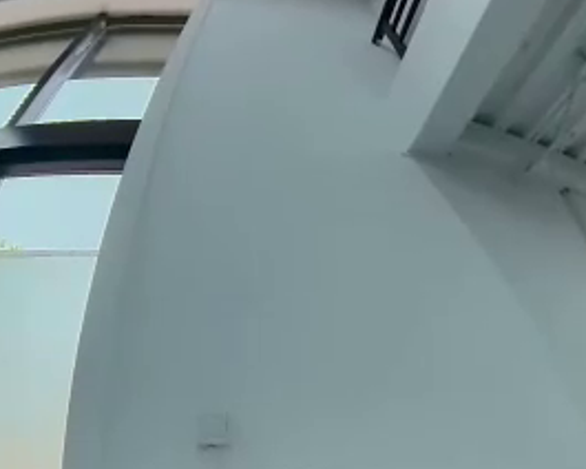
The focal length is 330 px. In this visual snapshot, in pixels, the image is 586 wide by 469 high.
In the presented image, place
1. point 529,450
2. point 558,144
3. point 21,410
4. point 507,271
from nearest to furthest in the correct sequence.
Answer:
1. point 529,450
2. point 21,410
3. point 507,271
4. point 558,144

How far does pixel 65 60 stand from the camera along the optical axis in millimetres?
2112

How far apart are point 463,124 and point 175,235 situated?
1.249 metres

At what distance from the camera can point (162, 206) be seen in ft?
3.578

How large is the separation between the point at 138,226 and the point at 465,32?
1.315 metres

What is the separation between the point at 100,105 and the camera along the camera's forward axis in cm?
197.7

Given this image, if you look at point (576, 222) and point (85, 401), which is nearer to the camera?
point (85, 401)

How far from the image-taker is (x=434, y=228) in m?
1.247

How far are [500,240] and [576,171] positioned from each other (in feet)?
3.169

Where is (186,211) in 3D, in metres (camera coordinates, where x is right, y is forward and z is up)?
(-0.351, 1.096, 0.083)

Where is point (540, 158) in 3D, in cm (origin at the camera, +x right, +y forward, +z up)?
(128.9, 155.3, 45.2)

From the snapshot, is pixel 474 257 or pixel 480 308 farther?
pixel 474 257

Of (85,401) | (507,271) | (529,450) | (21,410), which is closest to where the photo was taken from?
(85,401)

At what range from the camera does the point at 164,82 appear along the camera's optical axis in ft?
5.030

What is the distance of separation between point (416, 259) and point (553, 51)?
1233 millimetres

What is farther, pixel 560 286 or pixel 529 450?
pixel 560 286

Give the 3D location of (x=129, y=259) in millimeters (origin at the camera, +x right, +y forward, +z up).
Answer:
(-493, 951, -64)

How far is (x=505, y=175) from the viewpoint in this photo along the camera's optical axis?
5.248 feet

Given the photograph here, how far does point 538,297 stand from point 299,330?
1004 mm

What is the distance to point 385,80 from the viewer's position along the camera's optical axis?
75.48 inches

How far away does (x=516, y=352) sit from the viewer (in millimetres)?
983

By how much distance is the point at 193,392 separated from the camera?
29.80 inches

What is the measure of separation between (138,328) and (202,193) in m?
0.517
